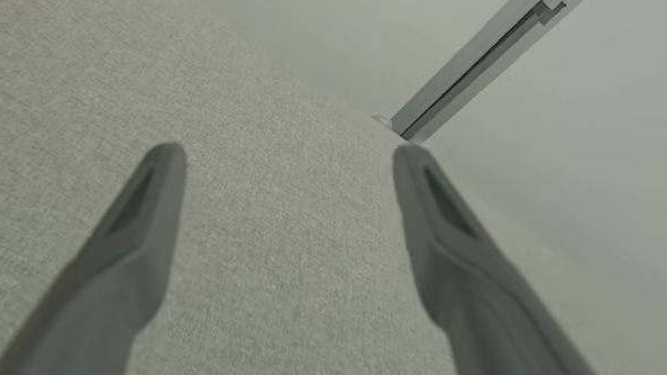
Pixel (350, 201) vs pixel (462, 335), which is nearer the lens?
(A) pixel (462, 335) (B) pixel (350, 201)
Answer:
A
Can you tell how far pixel (312, 95) is from the camera?
(A) 24.1 in (B) 16.6 in
Answer:
B
the camera and pixel (473, 349) more than 2 in apart?
(A) Yes (B) No
Answer:
A
Say the depth of pixel (456, 113).
(A) 45.8 in (B) 68.3 in (C) 20.6 in (D) 30.8 in
Answer:
D
How far off is pixel (294, 148) from whoever took this picture?
(A) 4.8 in (B) 22.6 in (C) 13.5 in (D) 8.1 in
Answer:
C
Check whether the distance from the camera to pixel (567, 216) is below 22 in.
(A) Yes (B) No
Answer:
B
distance from pixel (456, 113) to pixel (462, 335)?
(A) 28.8 in (B) 98.7 in (C) 182.6 in (D) 53.3 in
Answer:
A
Length of the straight line joining pixel (312, 95) and pixel (567, 216)?
(A) 23.4 in (B) 39.0 in
Answer:
A
